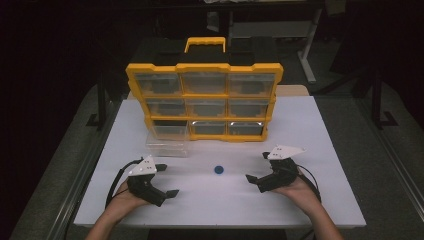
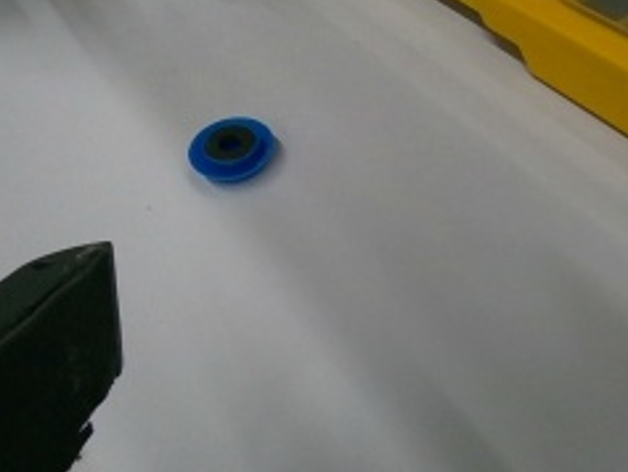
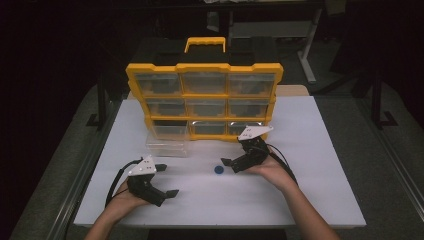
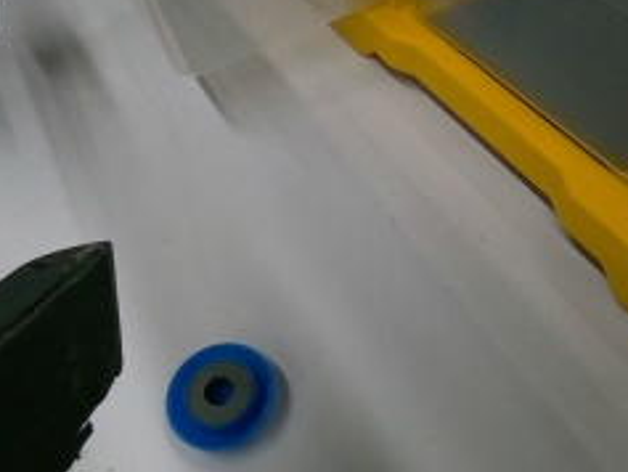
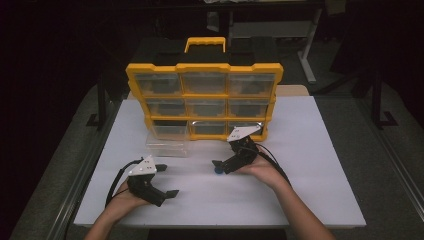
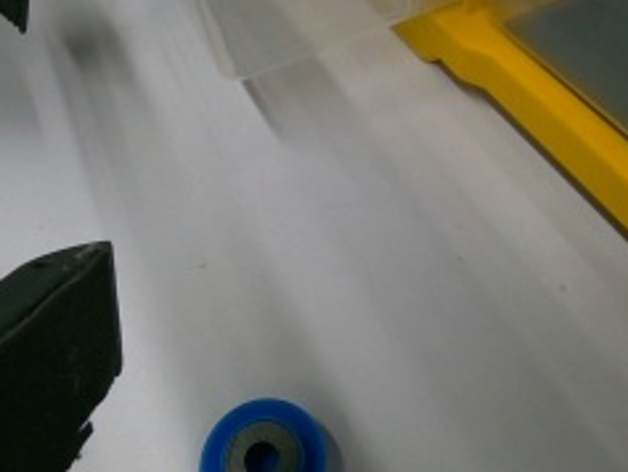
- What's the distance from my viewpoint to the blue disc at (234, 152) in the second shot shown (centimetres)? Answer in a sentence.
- The distance from the camera to the blue disc at (234, 152) in the second shot shown comes out to 19.6 cm.
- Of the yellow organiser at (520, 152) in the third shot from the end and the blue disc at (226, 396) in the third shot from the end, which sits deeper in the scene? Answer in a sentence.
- Comparing how far the yellow organiser at (520, 152) in the third shot from the end and the blue disc at (226, 396) in the third shot from the end are from the camera, the farther is the yellow organiser.
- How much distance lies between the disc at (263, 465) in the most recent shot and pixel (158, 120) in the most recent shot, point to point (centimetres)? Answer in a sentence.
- The vector from the disc at (263, 465) in the most recent shot to pixel (158, 120) in the most recent shot has a length of 13.4 cm.
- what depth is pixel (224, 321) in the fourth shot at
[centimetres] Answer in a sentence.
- Seen from the camera, pixel (224, 321) in the fourth shot lies at a depth of 17.8 cm.
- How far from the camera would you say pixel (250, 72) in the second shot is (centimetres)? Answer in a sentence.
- The distance between the lens and pixel (250, 72) in the second shot is 23.4 cm.
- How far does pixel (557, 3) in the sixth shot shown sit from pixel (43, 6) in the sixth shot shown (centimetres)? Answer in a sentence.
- Between pixel (43, 6) in the sixth shot shown and pixel (557, 3) in the sixth shot shown, the distance is 22.9 cm.
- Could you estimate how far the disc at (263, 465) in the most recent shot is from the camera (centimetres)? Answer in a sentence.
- Relative to the camera, the disc at (263, 465) in the most recent shot sits at a depth of 13.8 cm.
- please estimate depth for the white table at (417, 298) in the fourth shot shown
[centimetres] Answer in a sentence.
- In camera coordinates, the white table at (417, 298) in the fourth shot shown has a depth of 17.5 cm.
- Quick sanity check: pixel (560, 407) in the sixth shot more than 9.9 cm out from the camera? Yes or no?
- Yes.
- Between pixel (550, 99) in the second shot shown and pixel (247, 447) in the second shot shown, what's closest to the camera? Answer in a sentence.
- For pixel (550, 99) in the second shot shown versus pixel (247, 447) in the second shot shown, closer to the camera is pixel (247, 447) in the second shot shown.
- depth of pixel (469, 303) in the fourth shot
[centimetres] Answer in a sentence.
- Pixel (469, 303) in the fourth shot has a depth from the camera of 17.2 cm.
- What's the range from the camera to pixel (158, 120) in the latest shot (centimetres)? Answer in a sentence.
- The estimated depth of pixel (158, 120) in the latest shot from the camera is 21.8 cm.
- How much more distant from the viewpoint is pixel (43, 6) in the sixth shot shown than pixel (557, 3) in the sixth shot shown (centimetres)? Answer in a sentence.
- The offset in depth of pixel (43, 6) in the sixth shot shown relative to pixel (557, 3) in the sixth shot shown is 10.6 cm.
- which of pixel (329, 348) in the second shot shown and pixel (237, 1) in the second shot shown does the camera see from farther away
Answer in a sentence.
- Of pixel (329, 348) in the second shot shown and pixel (237, 1) in the second shot shown, the camera is farther from pixel (237, 1) in the second shot shown.
